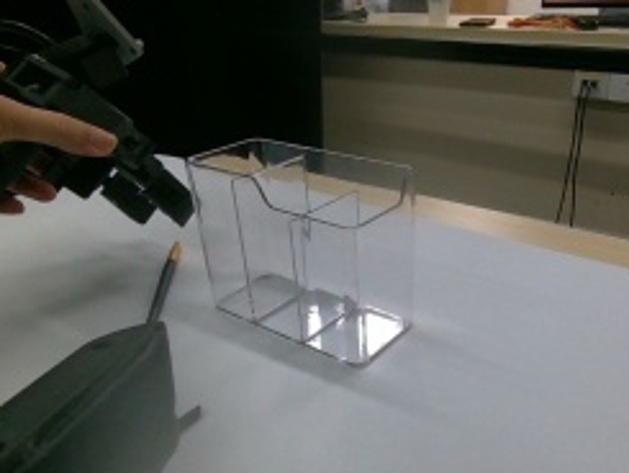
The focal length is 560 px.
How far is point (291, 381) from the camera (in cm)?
30.7
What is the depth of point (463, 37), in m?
1.18
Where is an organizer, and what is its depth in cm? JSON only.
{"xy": [301, 248], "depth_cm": 29.5}
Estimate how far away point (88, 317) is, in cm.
36.8
